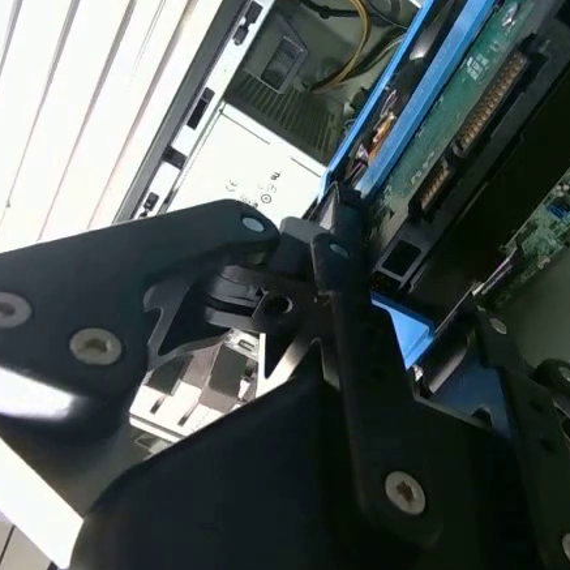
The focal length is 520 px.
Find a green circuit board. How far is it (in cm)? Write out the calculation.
Position in the image: (459, 108)
Opposite edges: (398, 212), (530, 4)
Apparent size = √((530 − 398)² + (212 − 4)²) = 246 px
Real size ≈ 5.2 cm
Depth = focal length × real size ÷ apparent size = 520 × 5.2 ÷ 246 = 11.0 cm
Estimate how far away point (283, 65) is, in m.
0.295
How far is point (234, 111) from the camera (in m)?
0.305
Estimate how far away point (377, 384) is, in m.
0.080
